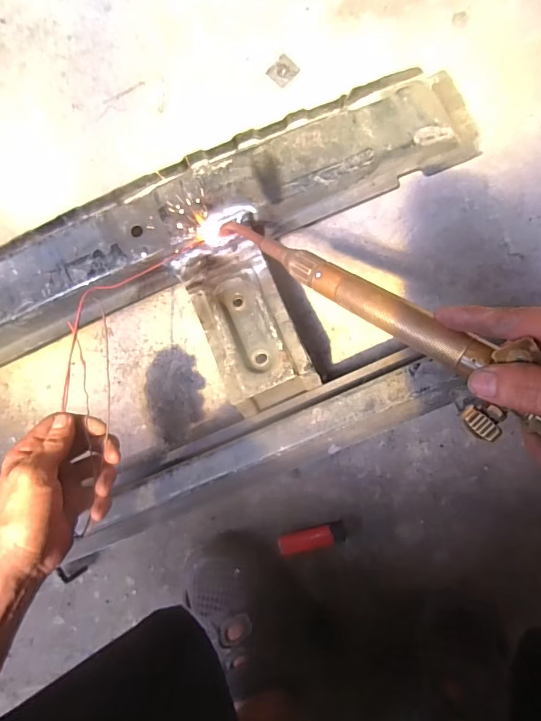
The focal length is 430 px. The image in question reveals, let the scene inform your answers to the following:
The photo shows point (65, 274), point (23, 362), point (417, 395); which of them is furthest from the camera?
point (23, 362)

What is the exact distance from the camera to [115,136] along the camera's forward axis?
1.933 ft

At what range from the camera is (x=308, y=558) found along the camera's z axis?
0.513m

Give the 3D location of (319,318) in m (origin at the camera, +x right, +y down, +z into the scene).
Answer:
(0.062, -0.052, 0.535)

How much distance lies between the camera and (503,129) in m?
0.513

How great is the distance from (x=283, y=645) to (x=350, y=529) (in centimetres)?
14.5

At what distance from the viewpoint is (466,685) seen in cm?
44.2

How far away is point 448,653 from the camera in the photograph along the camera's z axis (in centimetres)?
46.0

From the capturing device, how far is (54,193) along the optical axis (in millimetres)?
601

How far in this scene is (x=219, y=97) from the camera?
0.569 meters

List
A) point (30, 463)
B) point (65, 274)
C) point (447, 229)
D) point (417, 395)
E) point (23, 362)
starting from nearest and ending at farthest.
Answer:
point (30, 463) → point (417, 395) → point (65, 274) → point (447, 229) → point (23, 362)

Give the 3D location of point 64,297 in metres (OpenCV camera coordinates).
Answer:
(-0.224, -0.069, 0.467)

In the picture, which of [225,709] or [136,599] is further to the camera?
[136,599]

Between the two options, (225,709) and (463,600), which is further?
(463,600)

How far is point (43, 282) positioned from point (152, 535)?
335mm

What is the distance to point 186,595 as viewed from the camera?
1.674 feet

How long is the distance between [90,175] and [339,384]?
17.69 inches

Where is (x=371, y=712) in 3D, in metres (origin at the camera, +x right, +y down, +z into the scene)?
(0.115, 0.402, 0.490)

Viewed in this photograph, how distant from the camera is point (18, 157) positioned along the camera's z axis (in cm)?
59.8

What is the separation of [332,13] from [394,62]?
0.108 meters

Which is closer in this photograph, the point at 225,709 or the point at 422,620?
the point at 225,709

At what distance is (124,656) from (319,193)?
458mm

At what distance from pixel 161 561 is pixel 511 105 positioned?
70.7cm
